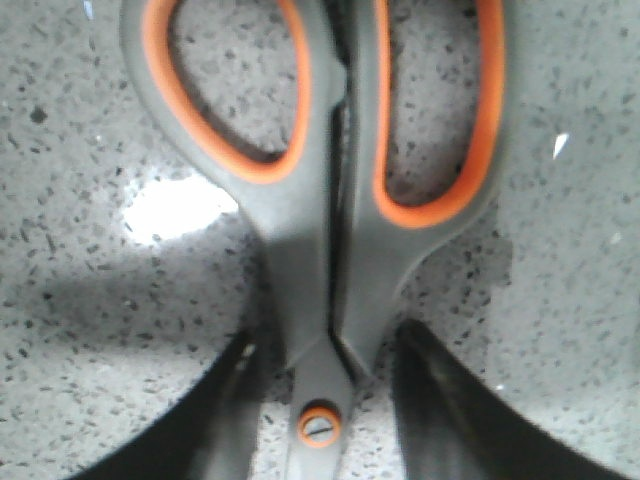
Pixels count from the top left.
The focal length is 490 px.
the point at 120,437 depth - 12.9 centimeters
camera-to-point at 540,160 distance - 11.4 centimeters
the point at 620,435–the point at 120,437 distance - 13.5 centimeters
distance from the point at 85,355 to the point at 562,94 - 12.9 centimeters
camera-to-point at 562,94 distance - 11.0 centimeters
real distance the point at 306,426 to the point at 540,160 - 8.4 centimeters
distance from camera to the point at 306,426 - 12.0 centimeters
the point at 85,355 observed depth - 12.2 centimeters
